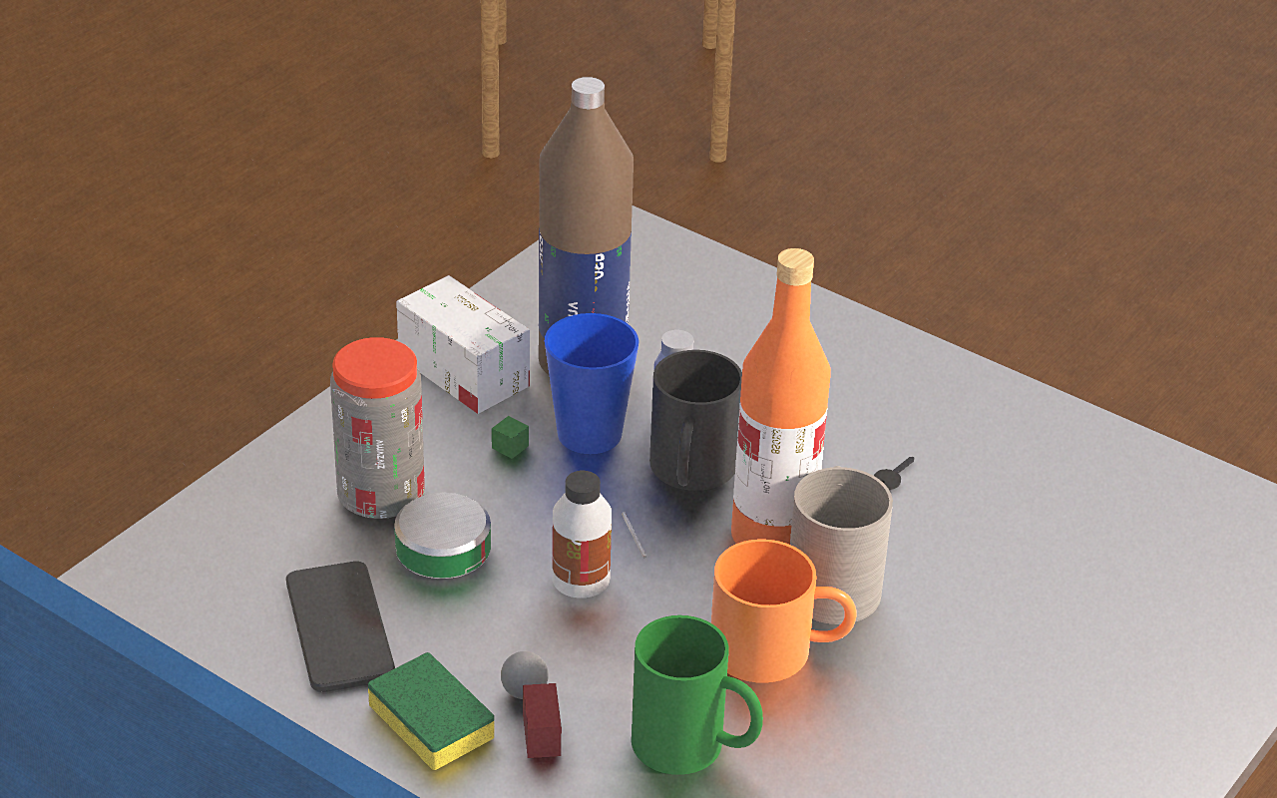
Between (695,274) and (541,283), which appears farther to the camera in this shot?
(695,274)

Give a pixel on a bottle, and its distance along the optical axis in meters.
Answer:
[584,214], 2.218 meters

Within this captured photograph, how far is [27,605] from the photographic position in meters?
1.33

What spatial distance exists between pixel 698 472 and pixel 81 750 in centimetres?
92.2

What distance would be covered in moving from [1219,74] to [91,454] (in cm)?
213.4

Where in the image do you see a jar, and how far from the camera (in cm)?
(377,427), 210.2 cm

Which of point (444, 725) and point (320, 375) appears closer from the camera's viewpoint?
point (444, 725)

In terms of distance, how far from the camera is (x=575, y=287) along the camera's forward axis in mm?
2269

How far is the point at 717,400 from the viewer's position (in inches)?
85.12

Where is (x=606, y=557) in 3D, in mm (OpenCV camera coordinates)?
(-28, 138, 2085)

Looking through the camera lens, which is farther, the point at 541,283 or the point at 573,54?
the point at 573,54

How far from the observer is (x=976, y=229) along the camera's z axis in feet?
12.67

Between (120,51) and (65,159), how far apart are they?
1.176 feet

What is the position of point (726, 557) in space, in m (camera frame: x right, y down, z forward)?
(0.075, 0.134, 2.024)

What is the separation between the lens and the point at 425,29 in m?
4.33

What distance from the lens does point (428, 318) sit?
7.547 ft

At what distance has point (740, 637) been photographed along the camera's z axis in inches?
78.60

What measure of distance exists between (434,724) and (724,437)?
0.42 m

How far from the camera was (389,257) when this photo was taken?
375.2cm
